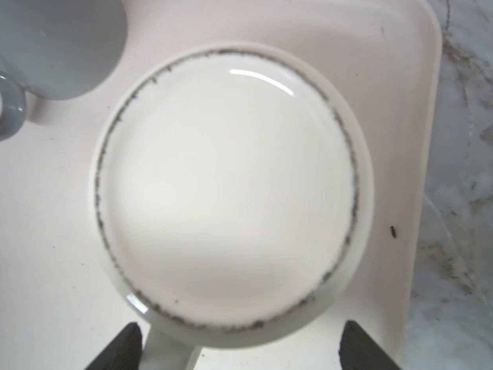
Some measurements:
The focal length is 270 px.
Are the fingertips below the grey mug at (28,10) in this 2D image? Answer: Yes.
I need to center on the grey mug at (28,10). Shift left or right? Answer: For the grey mug at (28,10), it's left.
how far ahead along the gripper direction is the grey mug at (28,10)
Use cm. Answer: 6.5 cm in the pointing direction.
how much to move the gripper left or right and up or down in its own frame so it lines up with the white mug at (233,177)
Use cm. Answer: You'd move 0.3 cm to the left and 5.5 cm up.
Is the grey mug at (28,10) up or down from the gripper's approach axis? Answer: In the gripper's frame, pointing straight at the grey mug at (28,10) requires the gripper to move up.
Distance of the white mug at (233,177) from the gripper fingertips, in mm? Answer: Roughly 56 mm.
